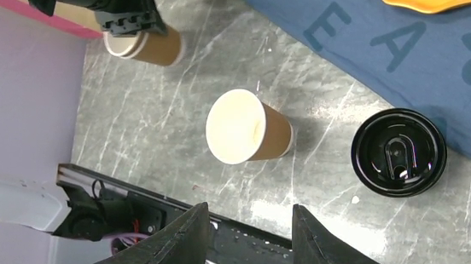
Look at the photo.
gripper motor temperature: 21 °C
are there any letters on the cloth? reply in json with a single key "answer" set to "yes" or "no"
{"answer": "yes"}

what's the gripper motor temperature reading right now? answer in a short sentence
the gripper motor temperature is 21 °C.

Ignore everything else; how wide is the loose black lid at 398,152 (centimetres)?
About 9.2 centimeters across.

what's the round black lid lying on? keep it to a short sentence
the round black lid is lying on the speckled grey surface.

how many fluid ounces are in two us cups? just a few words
16 fluid ounces

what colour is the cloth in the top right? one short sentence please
the cloth is blue.

